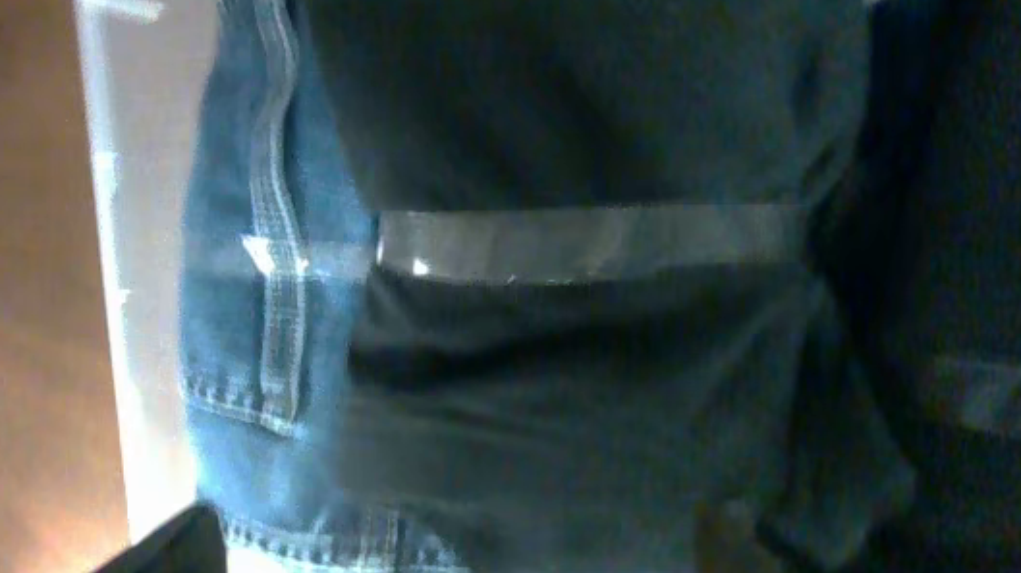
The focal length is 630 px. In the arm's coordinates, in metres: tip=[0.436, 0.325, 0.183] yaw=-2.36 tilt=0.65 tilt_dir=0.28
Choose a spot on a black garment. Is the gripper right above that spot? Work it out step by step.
Black garment: pixel (566, 409)
Where the gripper would land: (594, 416)
Error right in the image ≈ -0.008 m
Error up in the image ≈ 0.001 m
Image right, in the arm's axes = (cos(yaw), sin(yaw)) = (cos(-2.36), sin(-2.36)) = (-0.710, -0.704)
Image up, in the arm's axes = (-sin(yaw), cos(yaw)) = (0.704, -0.710)
Move = error right × image right + error up × image up = -0.008 × (-0.710, -0.704) + 0.001 × (0.704, -0.710) = (0.006, 0.005) m
Target = tip + move = (0.436, 0.325) + (0.006, 0.005) = (0.442, 0.330) m
Distance to move = √(0.006² + 0.005²) = 0.008 m
Lined up (within 0.02 m)? 0.008 < 0.02, so yes
